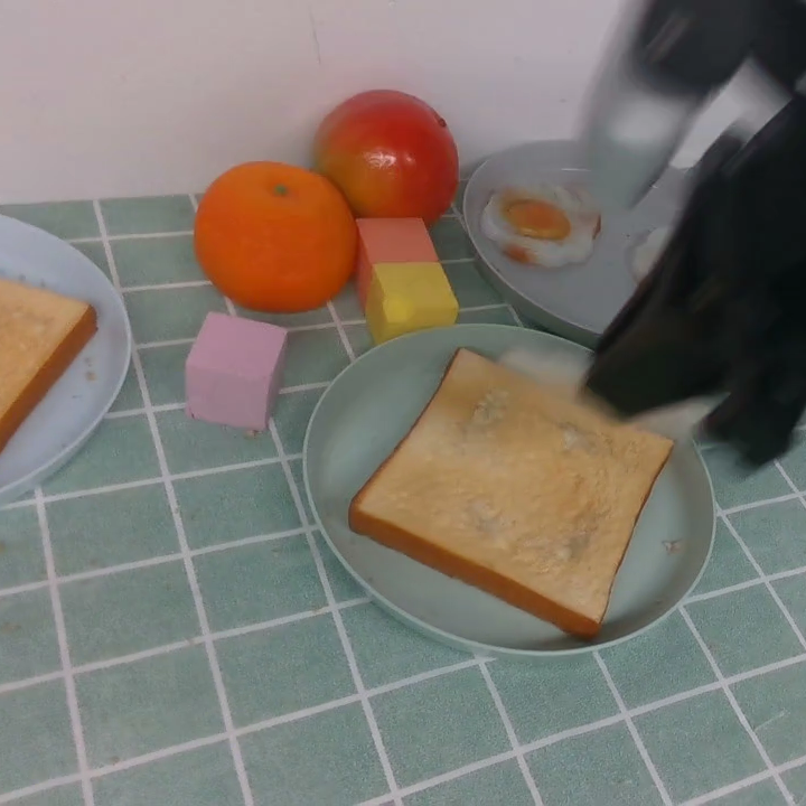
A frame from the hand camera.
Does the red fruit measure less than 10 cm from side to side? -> yes
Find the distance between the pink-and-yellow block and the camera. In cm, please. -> Estimated at 49 cm.
